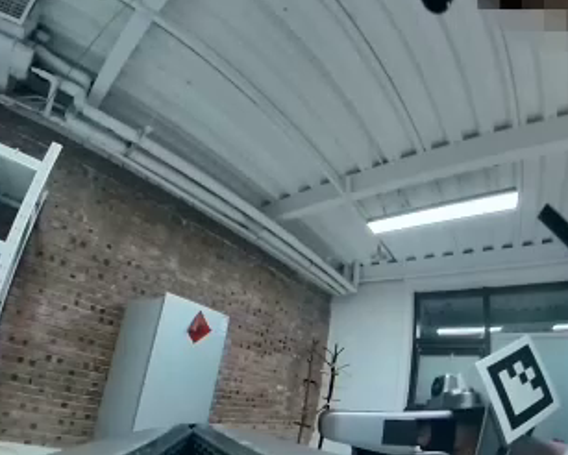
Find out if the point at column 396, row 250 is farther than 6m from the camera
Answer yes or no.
no
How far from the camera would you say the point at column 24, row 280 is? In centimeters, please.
121.8cm
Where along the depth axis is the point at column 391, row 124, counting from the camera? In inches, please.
83.5in
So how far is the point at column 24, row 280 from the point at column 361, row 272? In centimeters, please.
404.1cm
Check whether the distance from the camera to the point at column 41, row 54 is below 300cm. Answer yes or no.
yes
